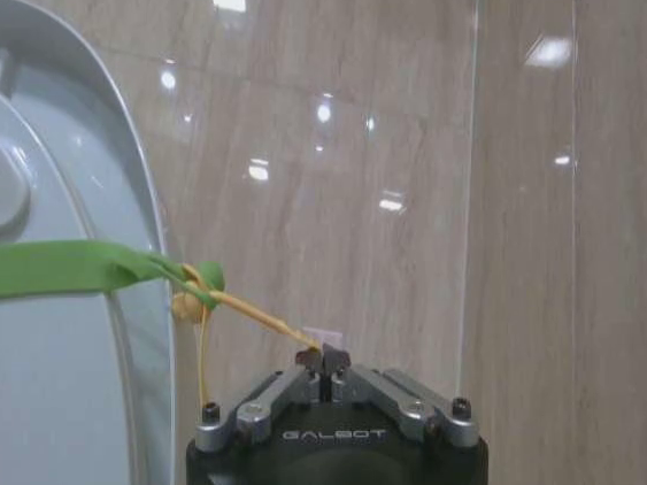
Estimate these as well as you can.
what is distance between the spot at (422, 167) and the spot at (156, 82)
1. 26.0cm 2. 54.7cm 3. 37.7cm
2.
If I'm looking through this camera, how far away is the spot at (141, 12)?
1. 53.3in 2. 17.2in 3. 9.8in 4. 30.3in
4.
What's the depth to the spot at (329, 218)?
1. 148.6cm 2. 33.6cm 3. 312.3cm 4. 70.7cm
4.
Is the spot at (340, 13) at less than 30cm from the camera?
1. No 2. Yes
1.
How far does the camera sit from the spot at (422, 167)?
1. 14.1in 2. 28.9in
2.
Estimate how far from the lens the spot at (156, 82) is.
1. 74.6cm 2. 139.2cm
1.
